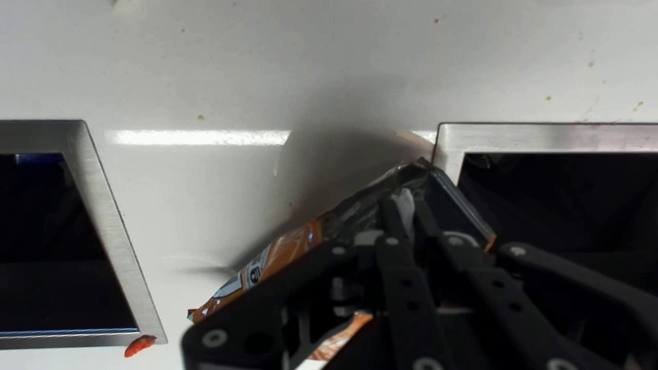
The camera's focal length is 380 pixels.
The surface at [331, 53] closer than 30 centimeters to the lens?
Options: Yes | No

Yes

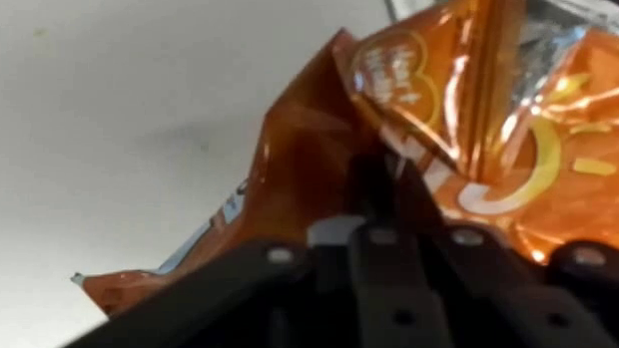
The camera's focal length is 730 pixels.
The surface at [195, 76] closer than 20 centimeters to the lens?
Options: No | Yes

No

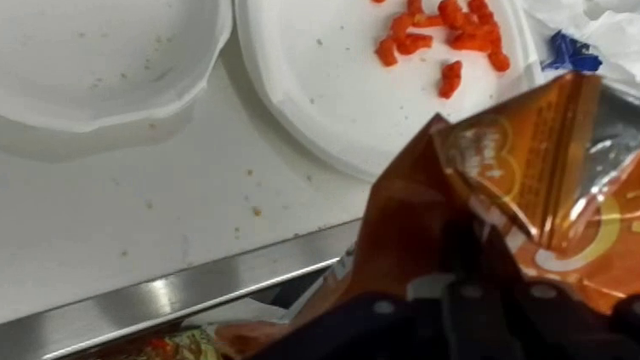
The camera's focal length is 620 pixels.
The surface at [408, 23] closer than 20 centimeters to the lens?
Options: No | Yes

No

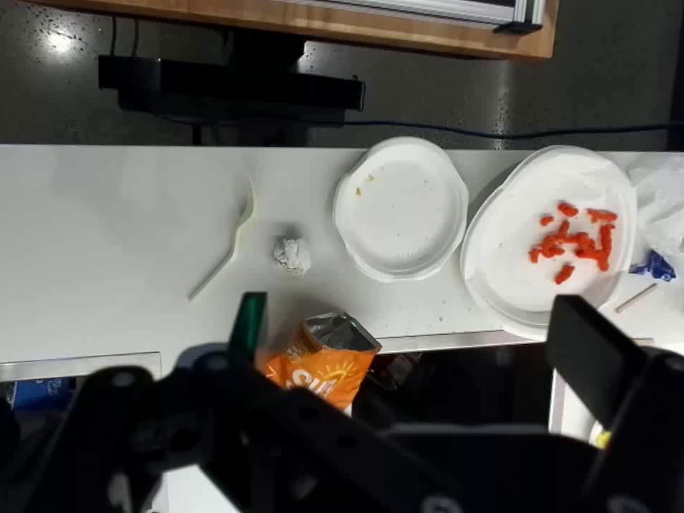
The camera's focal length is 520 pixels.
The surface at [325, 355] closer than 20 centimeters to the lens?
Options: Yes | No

No

